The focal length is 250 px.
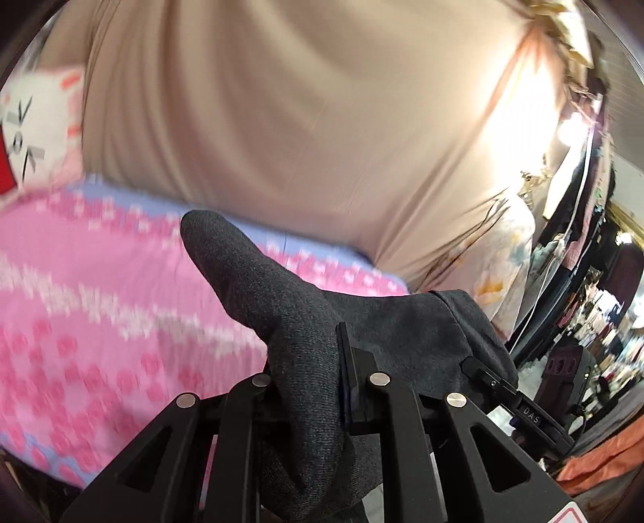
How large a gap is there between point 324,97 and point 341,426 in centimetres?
56.6

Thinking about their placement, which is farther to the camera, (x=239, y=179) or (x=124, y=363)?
(x=239, y=179)

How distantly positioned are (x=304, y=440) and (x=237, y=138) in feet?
1.872

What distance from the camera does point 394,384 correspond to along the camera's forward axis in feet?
0.251

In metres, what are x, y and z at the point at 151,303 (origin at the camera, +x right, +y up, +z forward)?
(-0.295, -0.058, 0.348)

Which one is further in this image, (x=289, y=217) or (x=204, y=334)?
(x=289, y=217)

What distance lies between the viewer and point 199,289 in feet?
1.425

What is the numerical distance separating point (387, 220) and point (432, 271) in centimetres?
32.3

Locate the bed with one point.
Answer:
(101, 322)

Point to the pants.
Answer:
[290,322]

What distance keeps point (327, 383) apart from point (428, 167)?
0.684m

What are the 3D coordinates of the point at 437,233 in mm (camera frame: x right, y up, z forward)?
(397, 127, 802)

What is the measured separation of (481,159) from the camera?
60.3 centimetres

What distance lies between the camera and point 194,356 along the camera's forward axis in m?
0.326

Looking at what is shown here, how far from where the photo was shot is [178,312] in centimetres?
37.0

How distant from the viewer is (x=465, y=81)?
41.9 cm

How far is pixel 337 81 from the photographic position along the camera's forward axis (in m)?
0.422

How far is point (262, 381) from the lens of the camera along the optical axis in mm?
81
